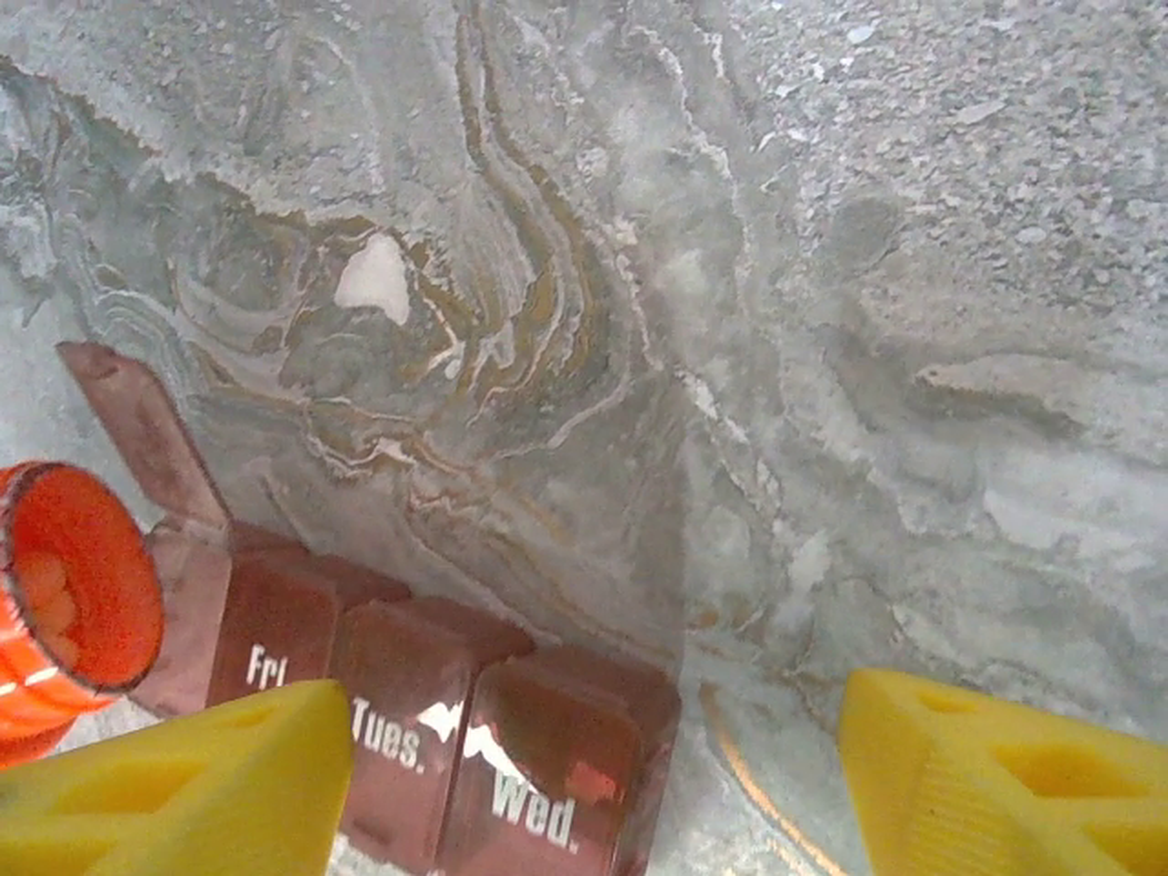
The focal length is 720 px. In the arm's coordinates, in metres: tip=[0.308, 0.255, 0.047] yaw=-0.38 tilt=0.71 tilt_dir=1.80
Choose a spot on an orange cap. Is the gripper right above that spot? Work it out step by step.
Orange cap: at (79, 583)
Going straight down, the gripper lands at: (644, 681)
Offset right in the image ≈ -0.091 m
Offset up in the image ≈ 0.014 m
Image right, in the arm's axes = (cos(yaw), sin(yaw)) = (cos(-0.38), sin(-0.38)) = (0.929, -0.371)
Image up, in the arm's axes = (-sin(yaw), cos(yaw)) = (0.371, 0.929)
Move = offset right · image right + offset up · image up = -0.091 · (0.929, -0.371) + 0.014 · (0.371, 0.929) = (-0.079, 0.047) m
Goal = tip + move = (0.308, 0.255) + (-0.079, 0.047) = (0.229, 0.302) m
Length of the move = √((-0.079)² + 0.047²) = 0.092 m
Lined up (within 0.02 m)? 0.092 ≥ 0.02, so no
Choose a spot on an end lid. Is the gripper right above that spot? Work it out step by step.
End lid: at (172, 455)
Going straight down, the gripper lands at: (644, 681)
Offset right in the image ≈ -0.086 m
Offset up in the image ≈ 0.038 m
Image right, in the arm's axes = (cos(yaw), sin(yaw)) = (cos(-0.38), sin(-0.38)) = (0.929, -0.371)
Image up, in the arm's axes = (-sin(yaw), cos(yaw)) = (0.371, 0.929)
Move = offset right · image right + offset up · image up = -0.086 · (0.929, -0.371) + 0.038 · (0.371, 0.929) = (-0.066, 0.067) m
Goal = tip + move = (0.308, 0.255) + (-0.066, 0.067) = (0.242, 0.322) m
Length of the move = √((-0.066)² + 0.067²) = 0.094 m
Lined up (within 0.02 m)? 0.094 ≥ 0.02, so no
